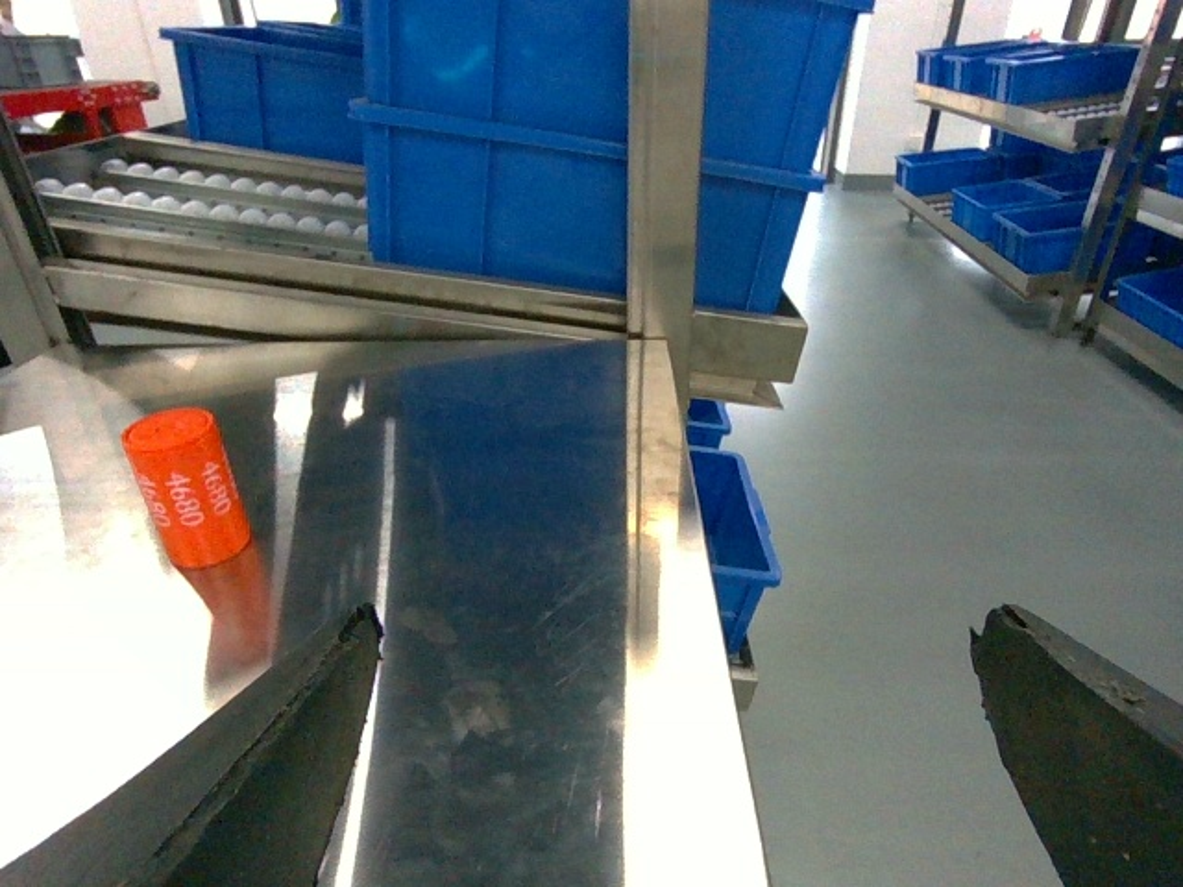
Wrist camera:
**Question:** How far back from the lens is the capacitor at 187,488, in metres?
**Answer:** ~0.404 m.

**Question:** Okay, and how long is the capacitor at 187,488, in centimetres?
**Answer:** ~9.5 cm.

